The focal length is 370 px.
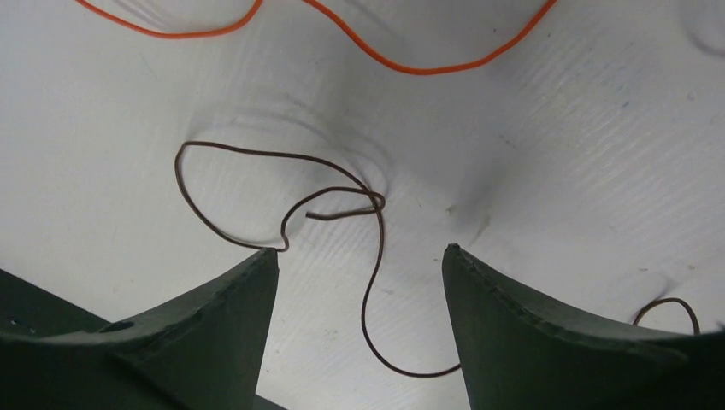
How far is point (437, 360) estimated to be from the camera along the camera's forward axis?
0.22 m

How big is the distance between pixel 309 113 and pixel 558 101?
0.09 m

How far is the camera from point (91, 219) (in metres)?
0.21

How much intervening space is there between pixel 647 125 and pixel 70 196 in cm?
27.0

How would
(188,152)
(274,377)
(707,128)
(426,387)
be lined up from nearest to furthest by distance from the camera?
(707,128) < (188,152) < (426,387) < (274,377)

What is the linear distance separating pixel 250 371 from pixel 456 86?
117mm

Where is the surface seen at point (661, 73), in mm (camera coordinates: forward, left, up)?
(117, -96, 44)

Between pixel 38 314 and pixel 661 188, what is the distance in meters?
0.40

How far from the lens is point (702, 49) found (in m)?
0.11

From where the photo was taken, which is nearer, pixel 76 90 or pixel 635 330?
pixel 635 330

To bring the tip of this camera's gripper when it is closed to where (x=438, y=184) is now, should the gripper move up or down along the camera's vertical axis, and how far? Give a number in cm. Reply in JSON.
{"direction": "up", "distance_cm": 2.8}

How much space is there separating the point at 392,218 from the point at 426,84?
6.2 centimetres

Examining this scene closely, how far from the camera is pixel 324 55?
0.13 meters

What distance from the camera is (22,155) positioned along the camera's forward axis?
19.0 cm

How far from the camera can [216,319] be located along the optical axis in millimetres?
87

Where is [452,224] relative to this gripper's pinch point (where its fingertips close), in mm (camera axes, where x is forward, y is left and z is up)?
(16, -41, 11)

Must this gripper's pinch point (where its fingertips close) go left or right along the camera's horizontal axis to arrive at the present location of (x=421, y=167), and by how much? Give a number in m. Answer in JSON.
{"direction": "right", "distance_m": 0.025}

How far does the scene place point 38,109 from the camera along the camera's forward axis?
17.1cm

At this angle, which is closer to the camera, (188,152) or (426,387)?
(188,152)

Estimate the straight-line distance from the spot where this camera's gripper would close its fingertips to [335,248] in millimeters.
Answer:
39

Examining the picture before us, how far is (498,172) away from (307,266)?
0.354 ft

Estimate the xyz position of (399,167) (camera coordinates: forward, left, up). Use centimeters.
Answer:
(15.4, -1.5, 1.7)

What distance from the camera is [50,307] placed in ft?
0.90

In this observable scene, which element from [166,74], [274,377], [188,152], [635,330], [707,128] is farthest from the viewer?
[274,377]

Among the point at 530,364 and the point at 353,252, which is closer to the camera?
the point at 530,364

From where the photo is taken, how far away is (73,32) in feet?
0.48

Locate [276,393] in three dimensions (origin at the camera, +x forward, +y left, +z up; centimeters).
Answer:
(28.4, 6.7, -14.3)
